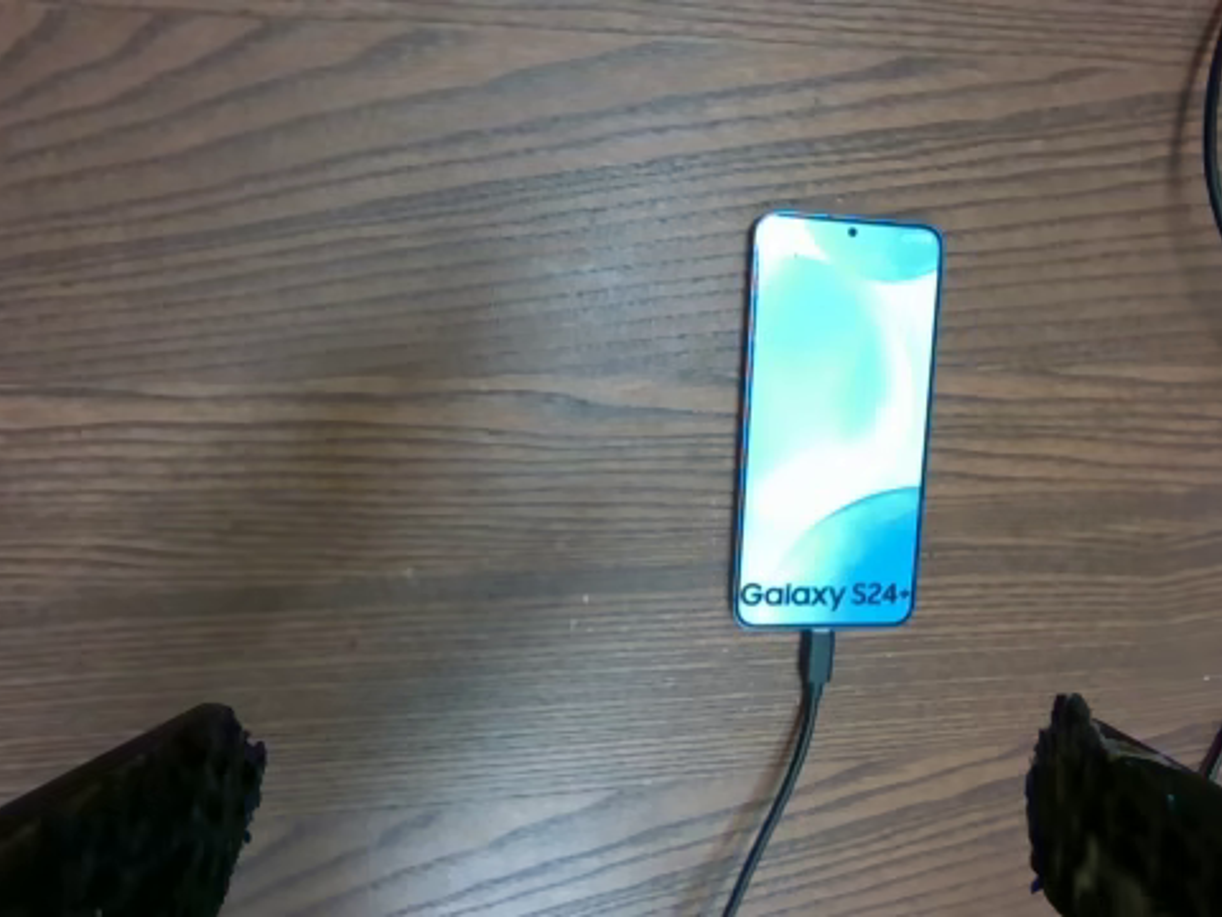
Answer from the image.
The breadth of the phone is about 3.0 inches.
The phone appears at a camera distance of 12.2 inches.
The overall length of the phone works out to 6.2 inches.
